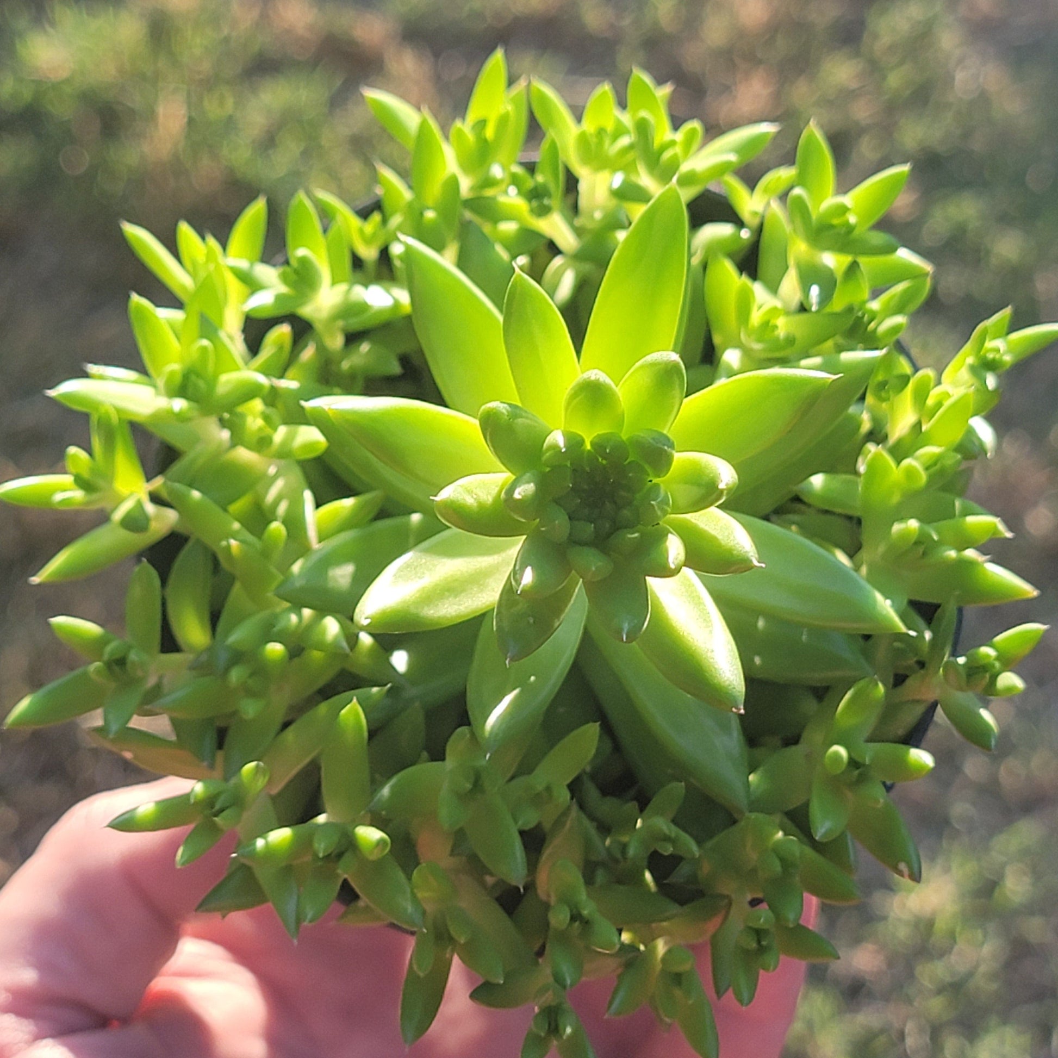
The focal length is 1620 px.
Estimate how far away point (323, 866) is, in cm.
16.4
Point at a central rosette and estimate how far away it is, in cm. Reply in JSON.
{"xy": [587, 502], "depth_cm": 15.1}
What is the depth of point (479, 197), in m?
0.185
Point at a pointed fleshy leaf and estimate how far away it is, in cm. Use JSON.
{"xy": [802, 584], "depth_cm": 15.9}
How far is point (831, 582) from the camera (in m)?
0.158
